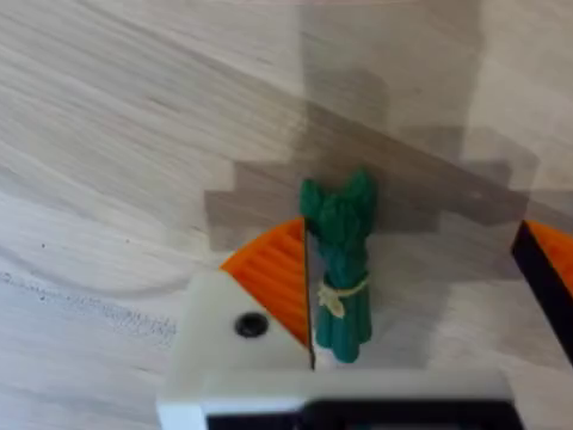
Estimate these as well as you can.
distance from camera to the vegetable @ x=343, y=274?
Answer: 8.0 inches
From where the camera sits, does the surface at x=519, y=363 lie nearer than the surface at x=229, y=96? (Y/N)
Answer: N
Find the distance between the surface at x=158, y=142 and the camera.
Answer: 7.5 inches
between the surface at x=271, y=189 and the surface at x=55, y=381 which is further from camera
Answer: the surface at x=55, y=381
